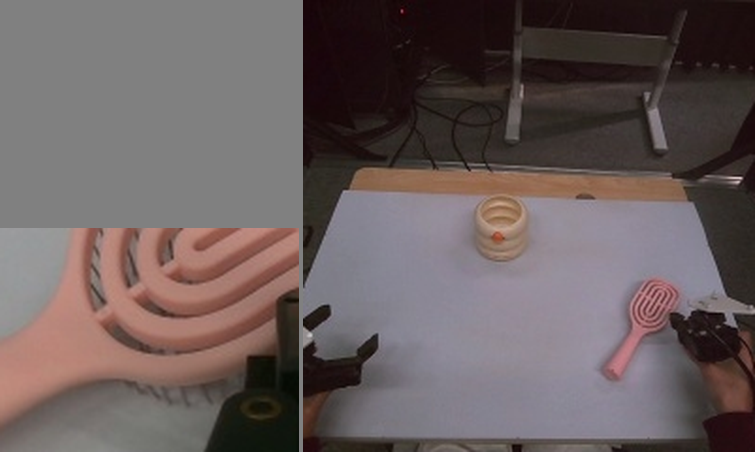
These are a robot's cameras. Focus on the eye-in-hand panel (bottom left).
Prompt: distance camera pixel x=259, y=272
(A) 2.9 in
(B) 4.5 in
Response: (B) 4.5 in

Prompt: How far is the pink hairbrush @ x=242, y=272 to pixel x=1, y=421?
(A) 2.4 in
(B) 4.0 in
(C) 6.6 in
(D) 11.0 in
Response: (A) 2.4 in

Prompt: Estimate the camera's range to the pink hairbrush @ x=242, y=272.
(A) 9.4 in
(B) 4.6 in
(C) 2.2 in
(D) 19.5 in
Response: (B) 4.6 in

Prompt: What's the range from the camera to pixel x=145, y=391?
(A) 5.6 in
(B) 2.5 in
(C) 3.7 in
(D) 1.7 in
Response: (A) 5.6 in

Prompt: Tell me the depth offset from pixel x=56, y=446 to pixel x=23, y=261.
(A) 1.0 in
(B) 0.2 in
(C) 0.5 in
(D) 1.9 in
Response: (A) 1.0 in

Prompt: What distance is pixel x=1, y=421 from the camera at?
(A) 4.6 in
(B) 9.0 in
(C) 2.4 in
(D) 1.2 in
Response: (A) 4.6 in

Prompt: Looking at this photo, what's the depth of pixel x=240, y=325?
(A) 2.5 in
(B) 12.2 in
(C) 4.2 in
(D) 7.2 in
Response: (C) 4.2 in

